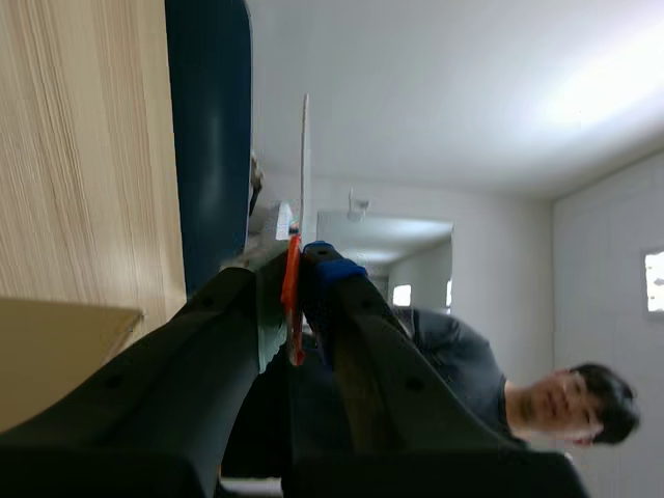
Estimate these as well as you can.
### What is the range offset of pixel (585,269) behind pixel (192,64)?
1.99 meters

### What distance is there between pixel (462,61) and pixel (97,118)?
1.46 meters

### Tell me how far into the scene pixel (487,199) sits, measured from the camera.
2.87 meters

### depth of pixel (491,304)
2.77 meters

### Depth reading at pixel (462,61)?
1.49 meters

### What distance separates pixel (97,118) from the camera?
0.32 meters

### Say the depth of pixel (520,277).
2.80 meters

